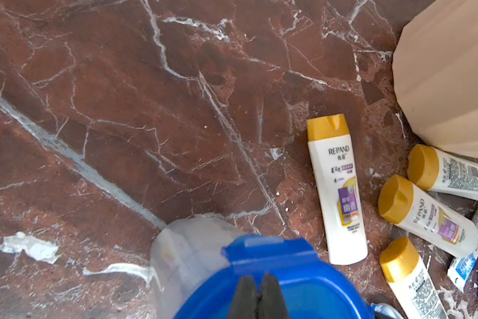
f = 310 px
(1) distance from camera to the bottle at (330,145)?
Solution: About 265 millimeters.
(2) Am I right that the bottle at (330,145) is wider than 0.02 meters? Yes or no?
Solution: Yes
